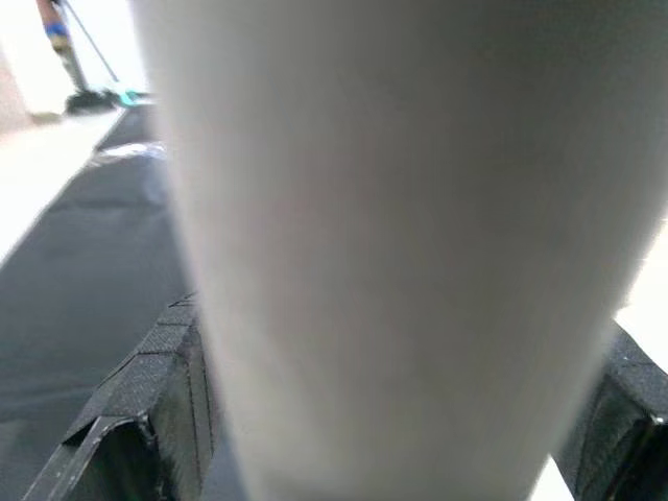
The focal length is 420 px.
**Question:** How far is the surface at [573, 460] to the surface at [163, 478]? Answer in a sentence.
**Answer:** Measured point to point, the surface at [573, 460] and the surface at [163, 478] are 6.7 centimeters apart.

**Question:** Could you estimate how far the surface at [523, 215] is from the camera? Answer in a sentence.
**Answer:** The surface at [523, 215] sits 4.6 centimeters from the camera.

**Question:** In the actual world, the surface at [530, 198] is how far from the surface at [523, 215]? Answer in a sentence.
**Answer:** The distance separating the surface at [530, 198] and the surface at [523, 215] is roughly 0.2 centimeters.

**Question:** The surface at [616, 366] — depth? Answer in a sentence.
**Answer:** Judging by eye, the surface at [616, 366] is 6.5 centimeters from the camera.

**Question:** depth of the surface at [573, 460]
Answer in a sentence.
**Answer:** The camera sees the surface at [573, 460] at a depth of 7.0 centimeters.

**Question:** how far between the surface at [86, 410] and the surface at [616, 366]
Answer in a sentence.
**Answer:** The 3D distance between the surface at [86, 410] and the surface at [616, 366] comes to 8.1 centimeters.

